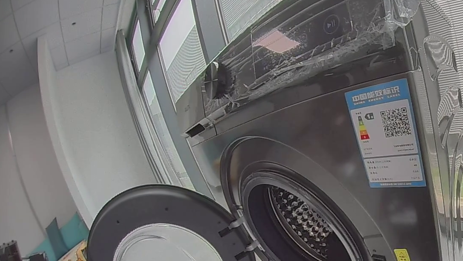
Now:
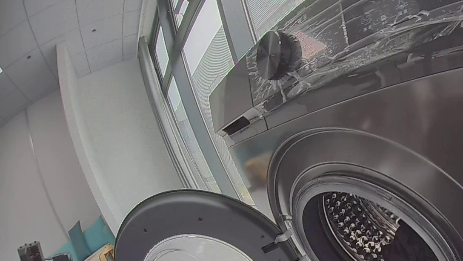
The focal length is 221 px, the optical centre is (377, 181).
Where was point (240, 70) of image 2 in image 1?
[198, 84]
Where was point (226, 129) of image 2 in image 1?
[188, 133]
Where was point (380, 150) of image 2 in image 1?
[286, 152]
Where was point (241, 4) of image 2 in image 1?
[215, 4]
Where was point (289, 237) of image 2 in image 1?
[241, 223]
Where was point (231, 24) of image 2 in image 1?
[203, 24]
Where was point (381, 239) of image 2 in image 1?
[321, 225]
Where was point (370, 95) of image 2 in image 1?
[273, 113]
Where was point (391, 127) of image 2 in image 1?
[288, 136]
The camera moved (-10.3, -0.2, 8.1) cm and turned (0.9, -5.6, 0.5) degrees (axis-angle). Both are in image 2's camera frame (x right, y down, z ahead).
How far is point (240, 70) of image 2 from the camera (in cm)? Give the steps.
Same point in image 1: (198, 84)
Lens distortion: too large to triangulate
Depth by eye ~ 28.7 cm
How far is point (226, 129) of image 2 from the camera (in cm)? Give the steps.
Same point in image 1: (188, 133)
Lens distortion: too large to triangulate
Depth by eye ~ 37.8 cm
